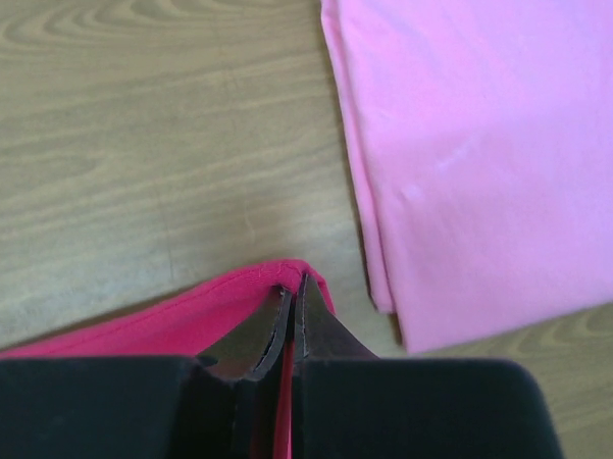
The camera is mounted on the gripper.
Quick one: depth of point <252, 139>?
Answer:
22.5 cm.
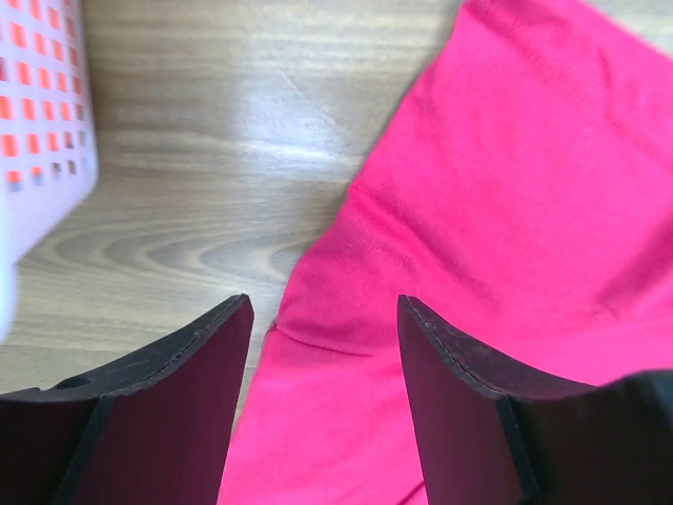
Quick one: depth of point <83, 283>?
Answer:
21.7 cm.
